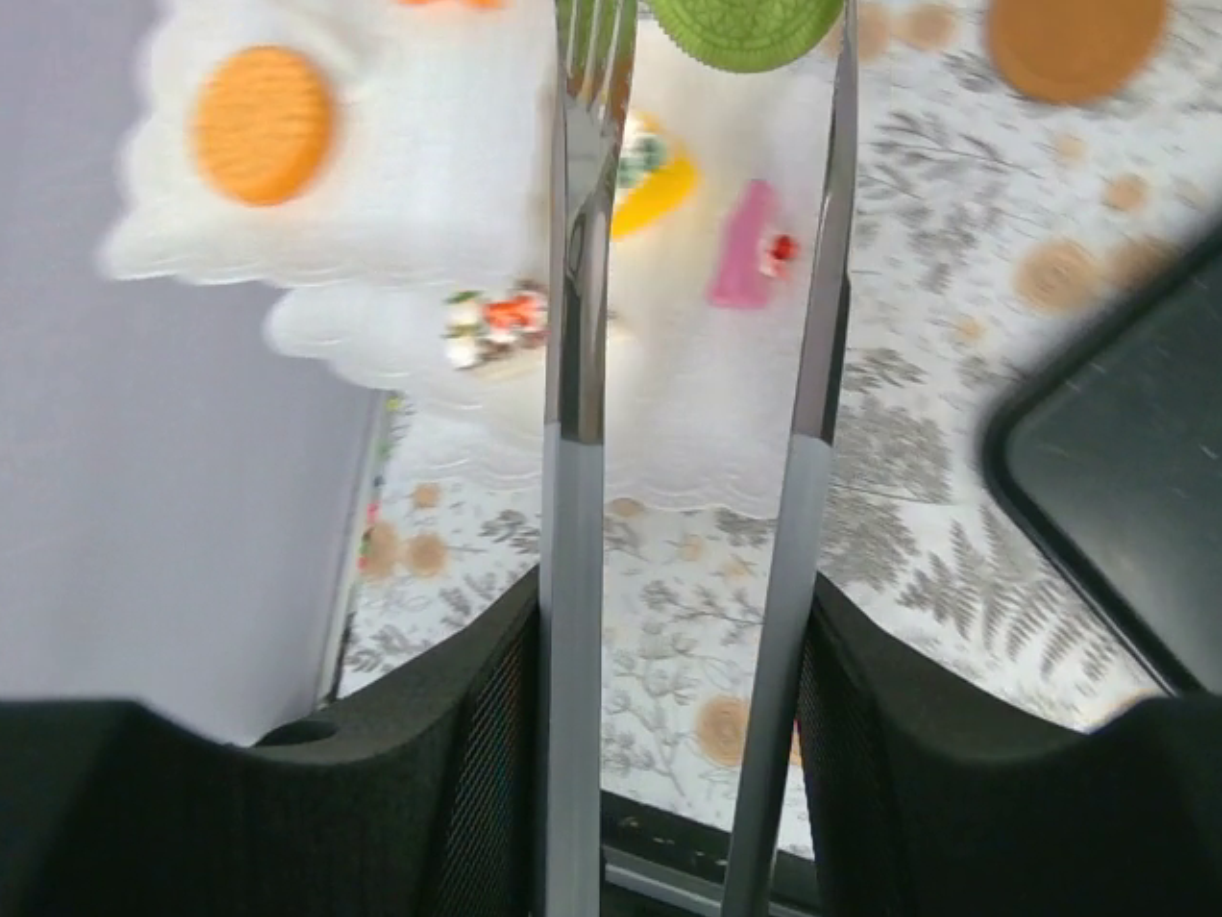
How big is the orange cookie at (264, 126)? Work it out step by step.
Real span ≈ 4.9 cm
Endpoints: (264, 47), (264, 206)
Span in pixels = 206 - 47 = 159 px
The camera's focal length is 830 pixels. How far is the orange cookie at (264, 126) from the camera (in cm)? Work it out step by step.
Depth = focal length × real span / span in pixels = 830 × 4.9 / 159 = 25.6 cm
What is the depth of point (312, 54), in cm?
24.9
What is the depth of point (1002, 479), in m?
0.423
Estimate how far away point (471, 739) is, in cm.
8.5
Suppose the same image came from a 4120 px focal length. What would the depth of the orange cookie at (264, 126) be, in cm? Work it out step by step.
Depth = focal length × real span / span in pixels = 4120 × 4.9 / 159 = 127.0 cm
